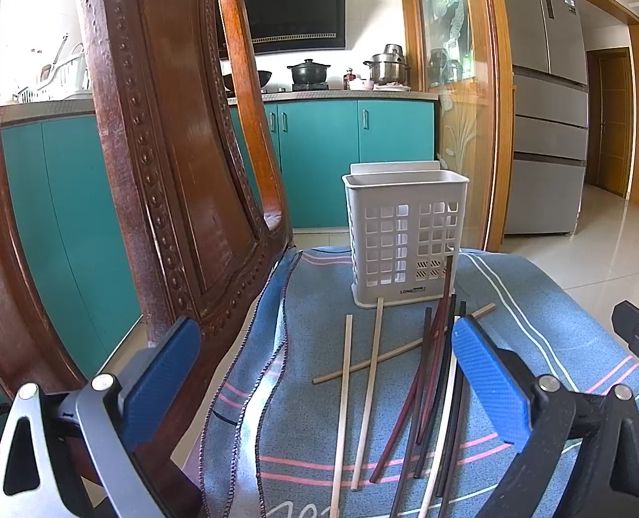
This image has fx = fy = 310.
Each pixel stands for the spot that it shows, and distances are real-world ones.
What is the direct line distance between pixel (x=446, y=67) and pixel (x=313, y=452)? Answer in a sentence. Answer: The distance separating pixel (x=446, y=67) and pixel (x=313, y=452) is roughly 1.693m.
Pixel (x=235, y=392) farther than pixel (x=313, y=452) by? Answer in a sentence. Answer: The camera's distance to pixel (x=235, y=392) is greater than its distance to pixel (x=313, y=452) by 0.054m.
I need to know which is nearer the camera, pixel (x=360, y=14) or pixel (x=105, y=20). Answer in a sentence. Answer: Comparing how far pixel (x=360, y=14) and pixel (x=105, y=20) are from the camera, the nearer is pixel (x=105, y=20).
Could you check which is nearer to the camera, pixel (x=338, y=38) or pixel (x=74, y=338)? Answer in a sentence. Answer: Between pixel (x=338, y=38) and pixel (x=74, y=338), the one that comes first in depth is pixel (x=74, y=338).
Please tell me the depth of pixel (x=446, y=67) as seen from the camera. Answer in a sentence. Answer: The depth of pixel (x=446, y=67) is 1.278m.
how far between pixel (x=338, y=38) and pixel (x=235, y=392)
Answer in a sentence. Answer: The actual distance between pixel (x=338, y=38) and pixel (x=235, y=392) is close to 2.081m.
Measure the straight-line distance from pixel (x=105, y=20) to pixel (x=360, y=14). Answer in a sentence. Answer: The direct distance between pixel (x=105, y=20) and pixel (x=360, y=14) works out to 2.182m.
